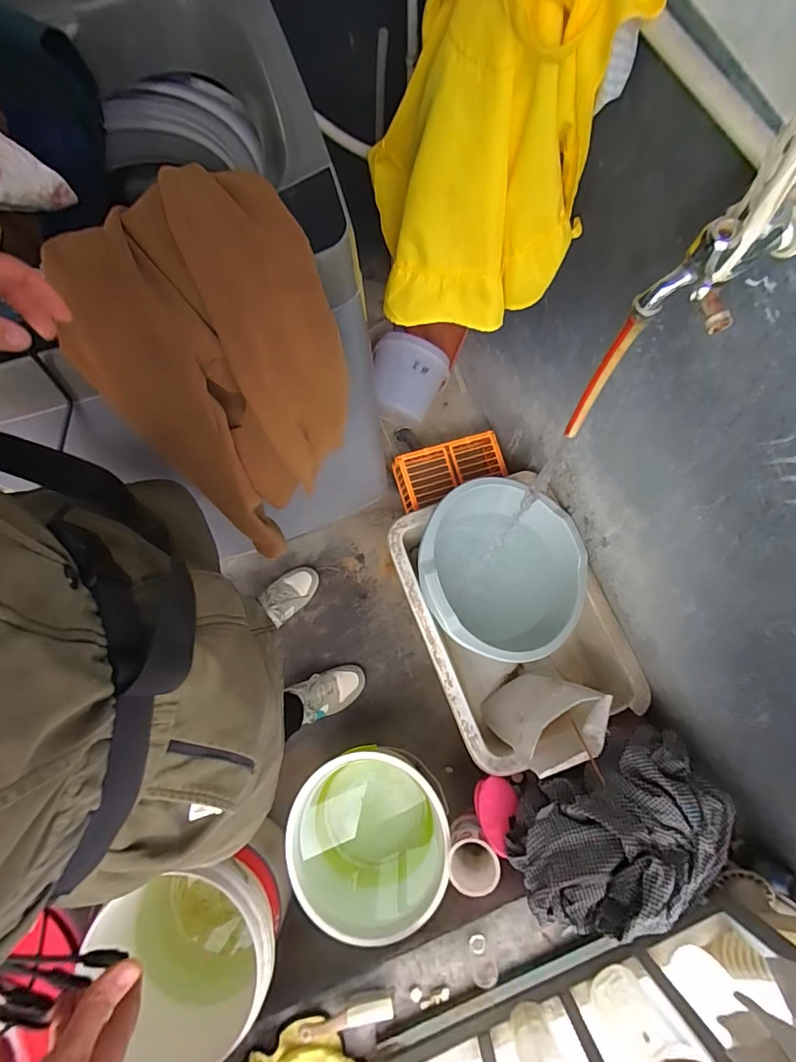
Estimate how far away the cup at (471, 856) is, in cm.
89.3
